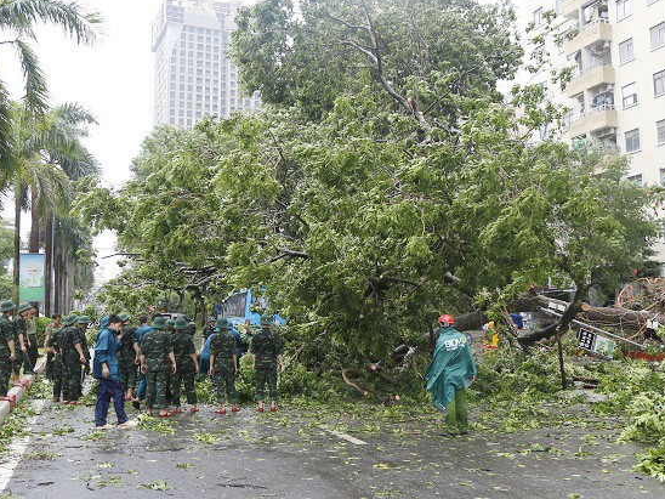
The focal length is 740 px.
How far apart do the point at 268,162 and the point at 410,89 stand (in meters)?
3.71

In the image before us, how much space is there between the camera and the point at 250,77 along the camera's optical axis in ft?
61.6

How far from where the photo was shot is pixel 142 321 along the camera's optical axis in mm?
15313

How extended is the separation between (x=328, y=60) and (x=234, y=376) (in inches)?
327

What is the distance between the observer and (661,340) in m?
17.1

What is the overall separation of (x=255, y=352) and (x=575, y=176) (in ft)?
19.7

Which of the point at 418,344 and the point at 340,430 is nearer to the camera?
the point at 340,430

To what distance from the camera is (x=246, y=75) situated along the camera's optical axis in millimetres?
18817

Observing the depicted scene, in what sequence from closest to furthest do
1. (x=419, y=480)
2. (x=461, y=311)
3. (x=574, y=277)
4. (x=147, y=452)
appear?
(x=419, y=480) < (x=147, y=452) < (x=574, y=277) < (x=461, y=311)

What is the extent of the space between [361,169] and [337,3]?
270 inches

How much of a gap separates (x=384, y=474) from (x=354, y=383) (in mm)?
6749

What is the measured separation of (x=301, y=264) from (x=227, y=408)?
279cm

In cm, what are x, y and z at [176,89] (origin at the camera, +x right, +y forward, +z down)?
(-1540, 7436, -1589)

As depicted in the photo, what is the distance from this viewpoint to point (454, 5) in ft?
62.4

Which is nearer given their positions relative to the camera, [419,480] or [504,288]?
[419,480]

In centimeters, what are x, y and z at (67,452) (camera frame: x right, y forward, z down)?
(-294, 847, 225)

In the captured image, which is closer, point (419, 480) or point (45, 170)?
point (419, 480)

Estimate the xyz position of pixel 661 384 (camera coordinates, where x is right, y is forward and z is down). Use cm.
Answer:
(491, 1077, 201)

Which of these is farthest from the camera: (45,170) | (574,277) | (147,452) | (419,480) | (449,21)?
(45,170)

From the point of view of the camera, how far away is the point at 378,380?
13.6 metres

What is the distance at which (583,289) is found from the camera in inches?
515

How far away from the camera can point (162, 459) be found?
26.1 feet

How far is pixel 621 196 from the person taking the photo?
29358 millimetres
